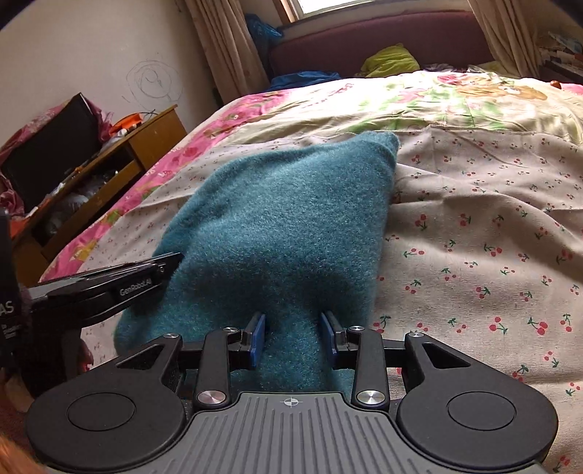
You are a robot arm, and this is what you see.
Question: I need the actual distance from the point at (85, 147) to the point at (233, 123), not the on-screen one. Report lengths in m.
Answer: about 0.988 meters

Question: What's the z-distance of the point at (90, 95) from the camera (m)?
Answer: about 1.159 meters

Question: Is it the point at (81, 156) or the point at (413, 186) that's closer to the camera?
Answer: the point at (413, 186)

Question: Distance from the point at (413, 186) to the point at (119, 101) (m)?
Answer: about 1.948 meters

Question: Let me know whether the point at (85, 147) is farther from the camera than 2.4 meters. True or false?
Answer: false

